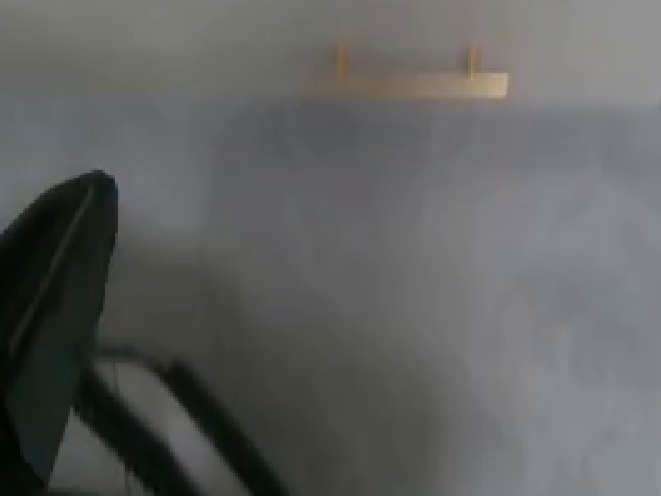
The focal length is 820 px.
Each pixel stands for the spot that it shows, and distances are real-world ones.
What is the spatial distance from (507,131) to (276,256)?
0.23m

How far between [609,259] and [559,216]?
55 millimetres

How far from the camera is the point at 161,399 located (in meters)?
0.55

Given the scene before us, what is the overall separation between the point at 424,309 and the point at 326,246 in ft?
0.33

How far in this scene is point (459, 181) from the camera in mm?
706

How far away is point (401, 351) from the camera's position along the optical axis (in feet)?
2.34

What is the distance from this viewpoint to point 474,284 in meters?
0.70

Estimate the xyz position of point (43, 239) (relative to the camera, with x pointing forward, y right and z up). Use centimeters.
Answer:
(10.3, -3.6, 0.1)

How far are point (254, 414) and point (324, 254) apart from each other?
6.17 inches

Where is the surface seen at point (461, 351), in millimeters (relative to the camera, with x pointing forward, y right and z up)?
(703, 114, -89)

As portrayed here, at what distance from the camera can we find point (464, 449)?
70.6 cm

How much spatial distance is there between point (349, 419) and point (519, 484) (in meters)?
0.15

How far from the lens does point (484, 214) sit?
0.70 metres

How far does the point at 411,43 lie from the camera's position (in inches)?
19.19

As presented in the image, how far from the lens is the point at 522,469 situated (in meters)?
0.70

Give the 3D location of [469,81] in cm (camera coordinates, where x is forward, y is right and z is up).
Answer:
(54.1, 9.4, 11.2)

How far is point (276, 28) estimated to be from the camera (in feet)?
1.57

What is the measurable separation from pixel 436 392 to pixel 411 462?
65 mm

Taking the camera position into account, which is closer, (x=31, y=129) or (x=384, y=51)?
(x=384, y=51)
